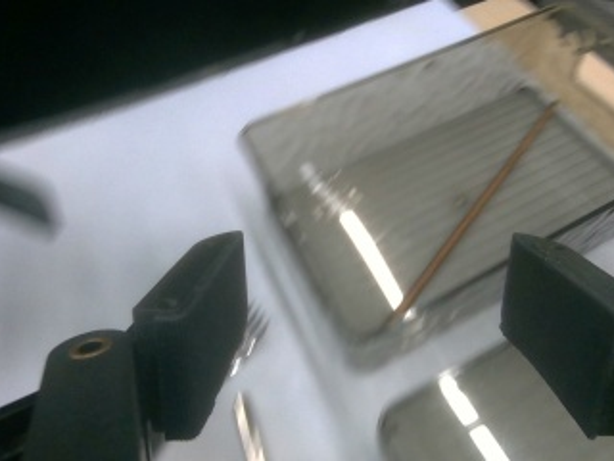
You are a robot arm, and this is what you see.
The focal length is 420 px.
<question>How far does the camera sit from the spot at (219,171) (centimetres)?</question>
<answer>34.7</answer>
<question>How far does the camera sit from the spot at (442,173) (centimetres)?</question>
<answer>31.8</answer>
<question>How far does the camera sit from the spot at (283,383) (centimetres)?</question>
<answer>25.6</answer>
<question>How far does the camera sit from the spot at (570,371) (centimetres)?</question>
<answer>7.2</answer>
